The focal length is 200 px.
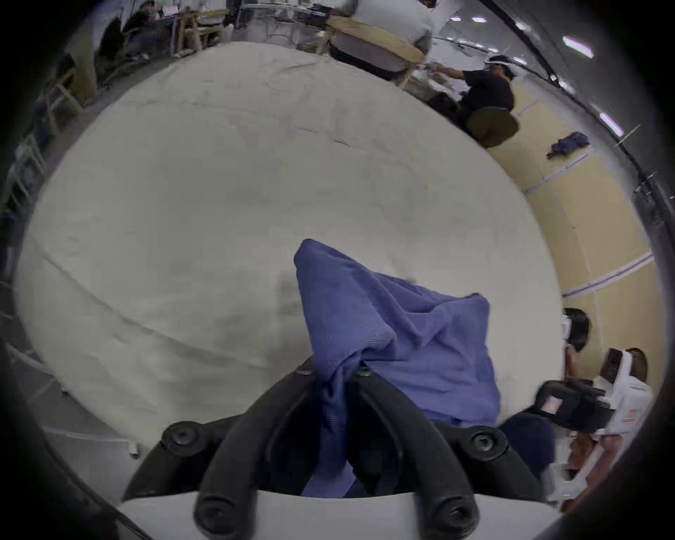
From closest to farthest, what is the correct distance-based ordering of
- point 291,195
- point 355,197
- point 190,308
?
point 190,308
point 291,195
point 355,197

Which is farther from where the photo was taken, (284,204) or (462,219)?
(462,219)

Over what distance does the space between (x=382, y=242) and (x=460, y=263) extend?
159mm

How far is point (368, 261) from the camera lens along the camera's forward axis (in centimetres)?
22.7

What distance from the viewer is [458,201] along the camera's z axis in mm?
366

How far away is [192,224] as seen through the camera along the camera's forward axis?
16.8 centimetres

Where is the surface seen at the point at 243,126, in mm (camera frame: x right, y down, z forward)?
(-143, -219, 229)

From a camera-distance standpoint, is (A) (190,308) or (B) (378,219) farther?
(B) (378,219)

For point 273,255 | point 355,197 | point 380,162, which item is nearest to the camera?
point 273,255

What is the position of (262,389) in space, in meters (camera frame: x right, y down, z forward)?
(-0.066, 0.104, 0.148)

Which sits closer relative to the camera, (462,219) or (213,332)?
(213,332)

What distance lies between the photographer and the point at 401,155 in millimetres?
342

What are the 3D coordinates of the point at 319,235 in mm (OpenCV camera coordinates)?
(-20, -38, 215)

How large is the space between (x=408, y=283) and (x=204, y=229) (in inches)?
9.29

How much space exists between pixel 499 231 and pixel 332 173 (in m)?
0.476

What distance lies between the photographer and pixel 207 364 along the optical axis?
0.138 metres

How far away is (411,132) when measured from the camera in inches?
16.26

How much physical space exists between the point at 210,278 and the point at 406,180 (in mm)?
328

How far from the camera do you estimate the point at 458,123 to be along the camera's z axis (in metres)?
1.068

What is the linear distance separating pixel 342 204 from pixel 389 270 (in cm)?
9.9

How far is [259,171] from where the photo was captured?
8.45 inches

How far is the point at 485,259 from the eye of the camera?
333 millimetres

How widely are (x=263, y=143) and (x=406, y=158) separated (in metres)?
0.270
